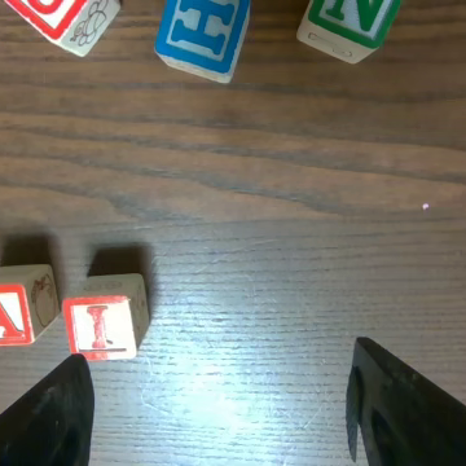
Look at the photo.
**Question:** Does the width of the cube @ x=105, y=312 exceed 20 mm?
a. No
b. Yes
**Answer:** b.

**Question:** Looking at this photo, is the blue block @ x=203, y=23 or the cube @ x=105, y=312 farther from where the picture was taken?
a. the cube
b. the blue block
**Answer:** a.

